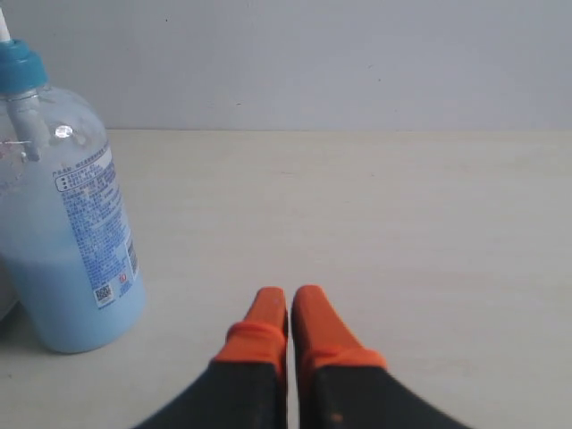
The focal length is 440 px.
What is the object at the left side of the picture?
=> A blue plastic bottle
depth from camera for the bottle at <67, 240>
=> 28.5 centimeters
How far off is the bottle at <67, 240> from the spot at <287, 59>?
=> 42.3 centimeters
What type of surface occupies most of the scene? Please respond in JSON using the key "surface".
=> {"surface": "a plain, light-coloured tabletop"}
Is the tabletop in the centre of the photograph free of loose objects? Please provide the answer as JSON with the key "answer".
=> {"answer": "yes"}
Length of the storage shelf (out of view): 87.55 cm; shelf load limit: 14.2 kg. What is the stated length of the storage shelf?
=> 87.55 cm
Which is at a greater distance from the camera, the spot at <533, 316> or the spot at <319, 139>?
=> The spot at <319, 139>
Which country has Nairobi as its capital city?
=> Nairobi is the capital city of Kenya.
